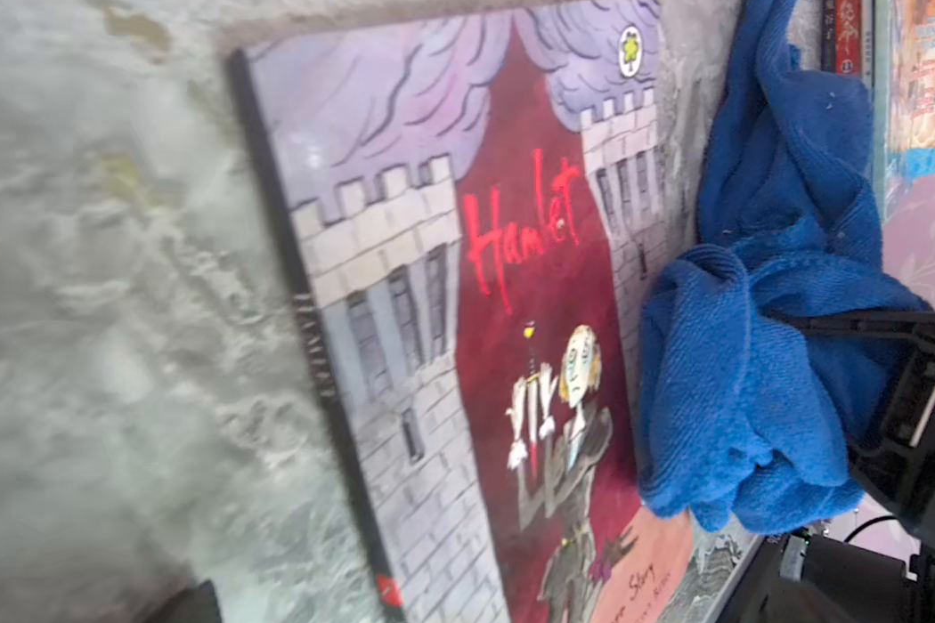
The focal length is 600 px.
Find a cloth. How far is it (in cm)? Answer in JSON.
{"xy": [752, 397], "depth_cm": 19.4}
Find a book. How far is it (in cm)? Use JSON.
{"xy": [456, 148], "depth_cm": 13.6}
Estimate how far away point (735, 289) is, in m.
0.191
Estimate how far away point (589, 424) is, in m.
0.189
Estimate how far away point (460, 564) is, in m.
0.145
